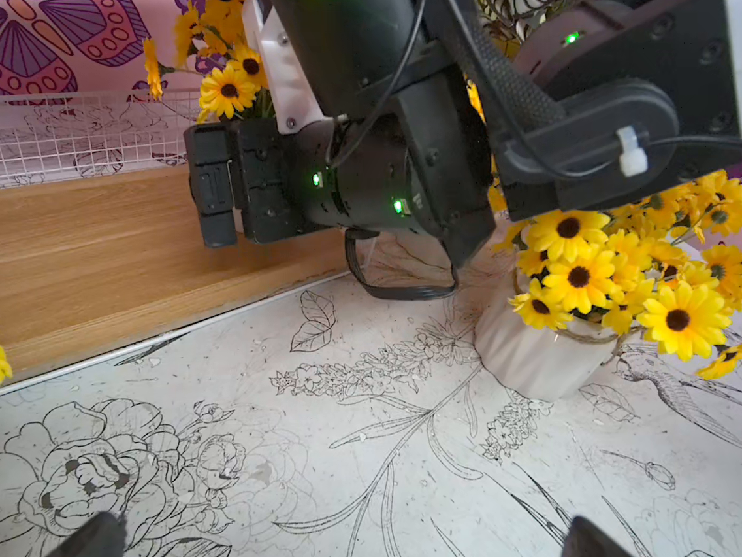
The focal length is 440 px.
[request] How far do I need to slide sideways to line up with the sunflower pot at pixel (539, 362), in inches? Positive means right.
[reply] 5.6
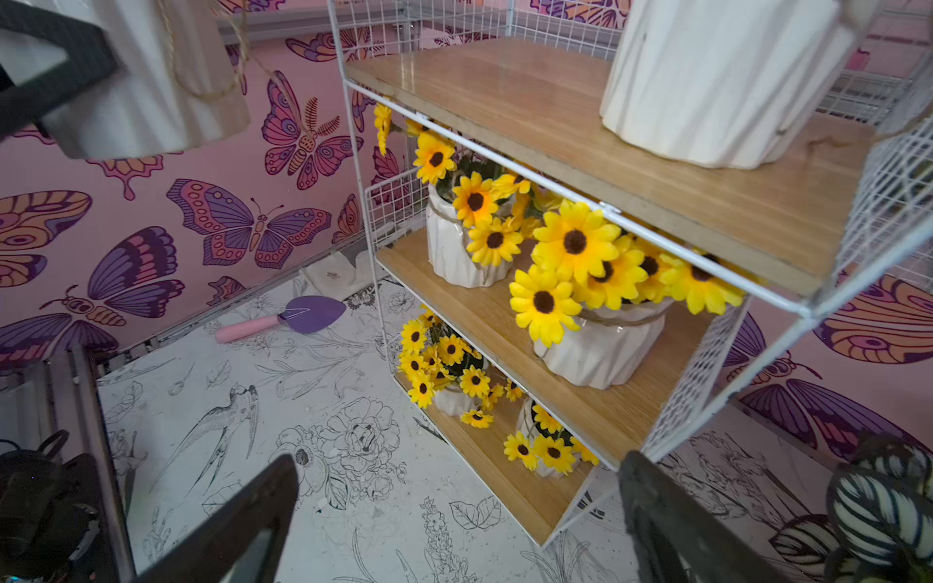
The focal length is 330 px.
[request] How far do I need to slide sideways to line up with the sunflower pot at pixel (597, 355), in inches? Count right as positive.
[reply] 3.7
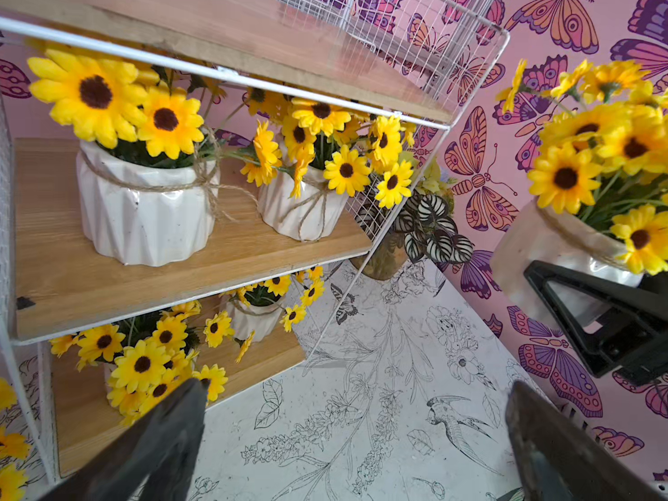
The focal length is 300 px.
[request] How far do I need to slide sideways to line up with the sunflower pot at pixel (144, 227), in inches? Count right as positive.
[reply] -5.5
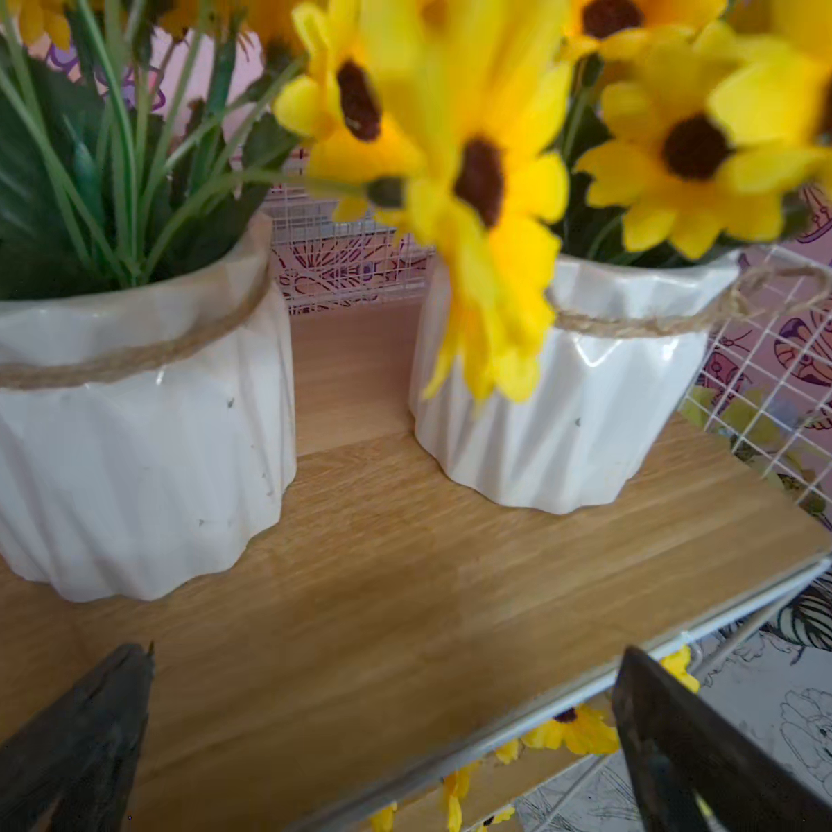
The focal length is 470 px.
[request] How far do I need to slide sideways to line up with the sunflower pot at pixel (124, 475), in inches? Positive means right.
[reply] -2.2
